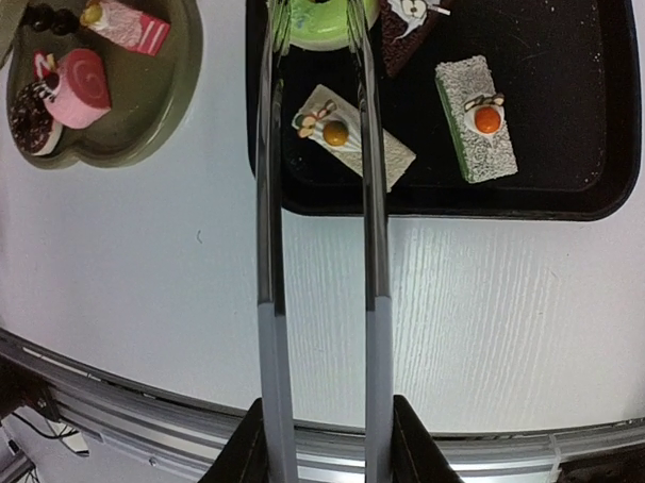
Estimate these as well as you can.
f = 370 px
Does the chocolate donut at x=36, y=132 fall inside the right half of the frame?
no
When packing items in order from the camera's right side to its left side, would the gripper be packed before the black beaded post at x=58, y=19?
yes
